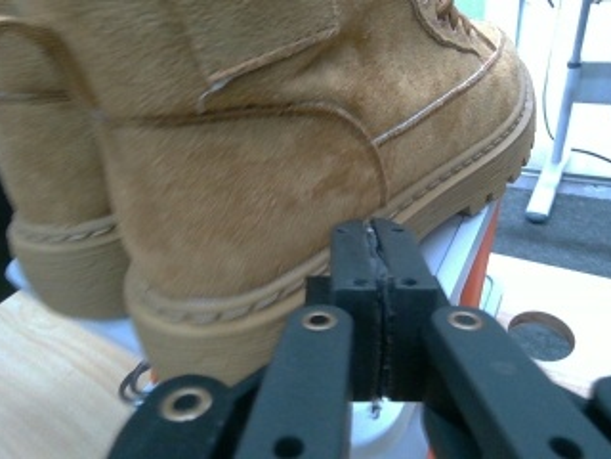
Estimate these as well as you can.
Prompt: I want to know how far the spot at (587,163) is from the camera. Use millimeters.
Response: approximately 1496 millimeters

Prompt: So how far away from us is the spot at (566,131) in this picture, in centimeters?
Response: approximately 141.6 centimeters

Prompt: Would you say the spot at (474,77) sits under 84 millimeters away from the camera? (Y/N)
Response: N

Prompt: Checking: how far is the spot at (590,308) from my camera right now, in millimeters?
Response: approximately 337 millimeters

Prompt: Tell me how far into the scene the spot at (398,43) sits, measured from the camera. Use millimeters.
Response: approximately 148 millimeters

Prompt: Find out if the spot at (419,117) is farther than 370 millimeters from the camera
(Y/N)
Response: N

